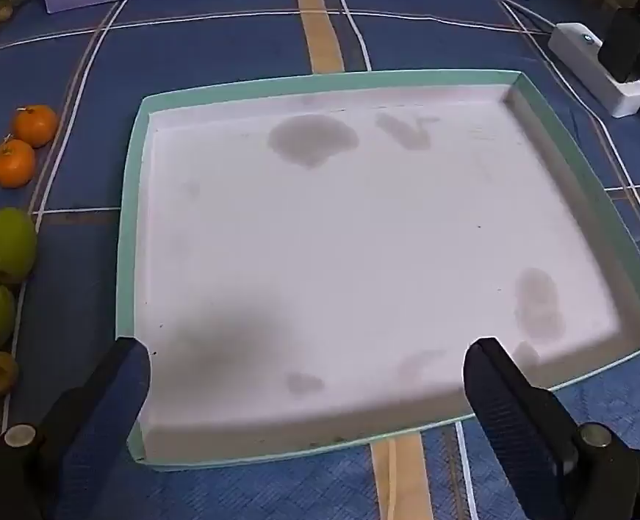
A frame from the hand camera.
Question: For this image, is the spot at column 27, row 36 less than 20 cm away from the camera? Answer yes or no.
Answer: no

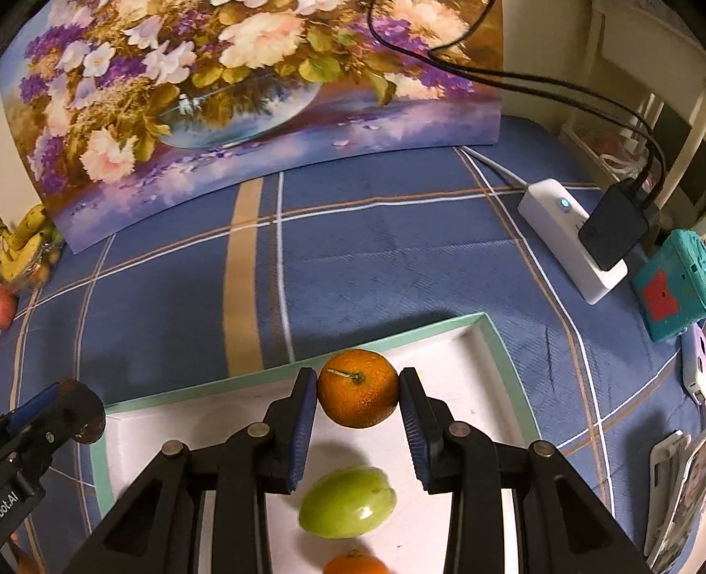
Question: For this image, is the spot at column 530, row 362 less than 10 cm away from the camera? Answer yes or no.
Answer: no

